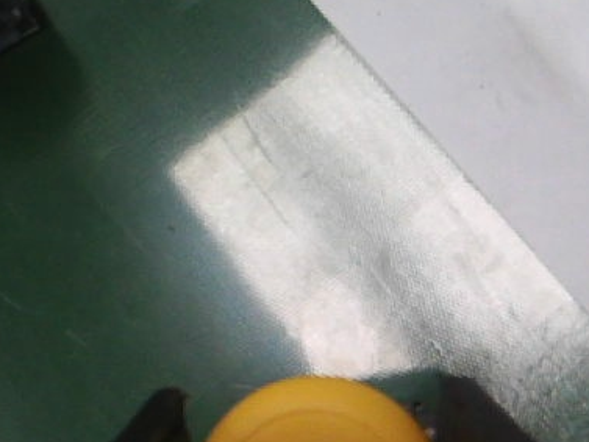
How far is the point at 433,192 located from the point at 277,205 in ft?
0.132

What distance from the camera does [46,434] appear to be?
0.632 ft

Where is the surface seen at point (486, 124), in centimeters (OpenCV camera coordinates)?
(6.7, -3.4, 26.9)

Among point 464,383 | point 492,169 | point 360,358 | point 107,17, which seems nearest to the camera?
point 464,383

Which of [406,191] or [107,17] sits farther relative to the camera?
[107,17]

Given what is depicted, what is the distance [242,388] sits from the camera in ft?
0.624

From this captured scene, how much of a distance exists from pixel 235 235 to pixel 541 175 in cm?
12.0

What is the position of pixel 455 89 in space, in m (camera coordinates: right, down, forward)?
(0.057, -0.047, 0.274)

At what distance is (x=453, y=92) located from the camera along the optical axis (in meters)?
0.273

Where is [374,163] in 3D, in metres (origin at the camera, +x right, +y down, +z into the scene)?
(0.021, -0.015, 0.199)

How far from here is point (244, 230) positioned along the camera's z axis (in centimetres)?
20.0

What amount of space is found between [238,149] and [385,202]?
42 mm

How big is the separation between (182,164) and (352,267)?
0.053 metres

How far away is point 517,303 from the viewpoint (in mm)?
186

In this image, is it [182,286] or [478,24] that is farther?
[478,24]

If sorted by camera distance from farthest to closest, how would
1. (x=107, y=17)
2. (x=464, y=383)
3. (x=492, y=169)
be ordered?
(x=492, y=169) > (x=107, y=17) > (x=464, y=383)

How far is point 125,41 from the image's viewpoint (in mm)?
216

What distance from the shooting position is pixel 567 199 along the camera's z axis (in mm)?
260

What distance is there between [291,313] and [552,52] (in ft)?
0.483

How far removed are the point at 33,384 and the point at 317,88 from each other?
106 millimetres

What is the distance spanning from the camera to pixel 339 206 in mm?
198

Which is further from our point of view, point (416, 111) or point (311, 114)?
point (416, 111)

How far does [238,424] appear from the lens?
0.348ft
